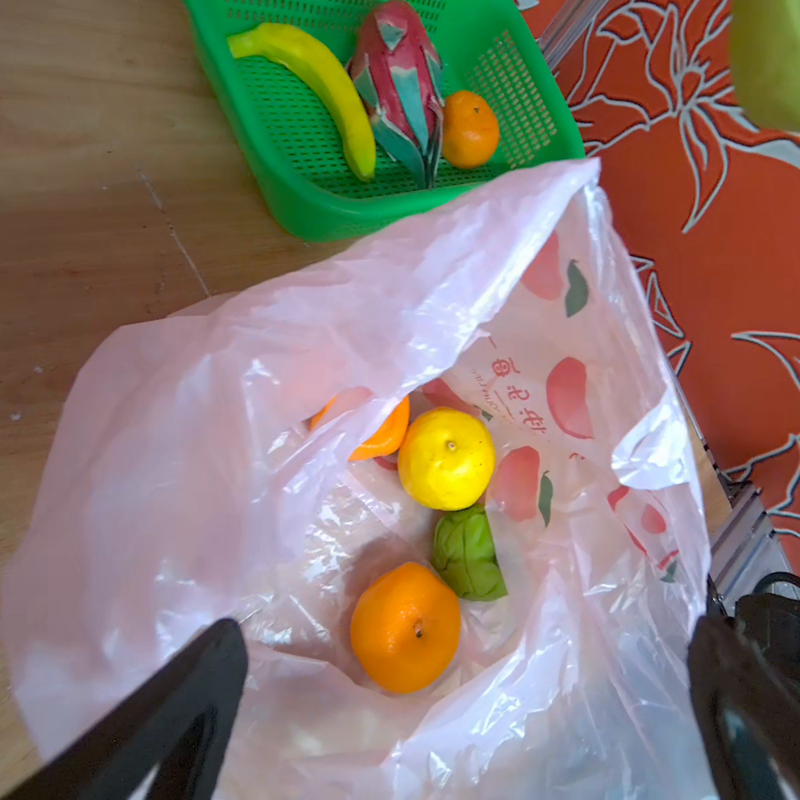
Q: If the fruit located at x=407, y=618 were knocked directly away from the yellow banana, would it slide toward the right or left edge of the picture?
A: right
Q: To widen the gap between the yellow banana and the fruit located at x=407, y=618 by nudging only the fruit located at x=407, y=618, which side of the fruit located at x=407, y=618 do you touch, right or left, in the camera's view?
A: left
